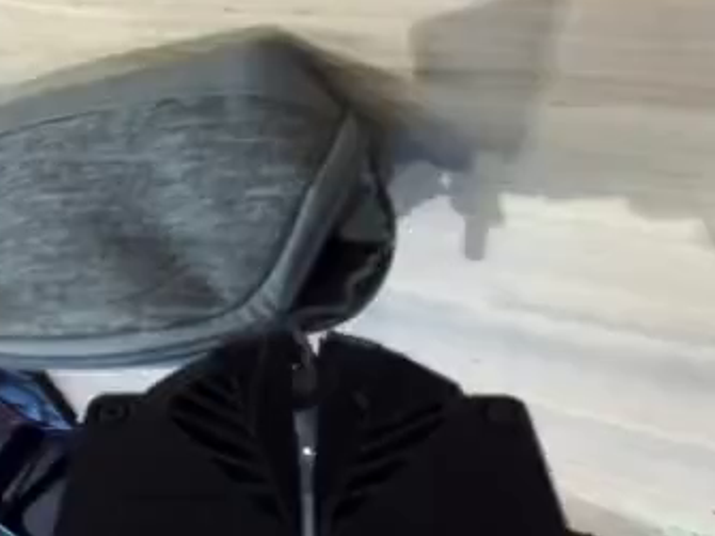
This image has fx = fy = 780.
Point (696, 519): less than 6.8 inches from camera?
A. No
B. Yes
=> A
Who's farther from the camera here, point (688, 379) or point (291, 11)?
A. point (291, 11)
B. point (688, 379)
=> B
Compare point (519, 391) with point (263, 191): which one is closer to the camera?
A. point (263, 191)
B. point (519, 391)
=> A
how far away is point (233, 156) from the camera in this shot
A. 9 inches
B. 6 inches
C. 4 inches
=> A
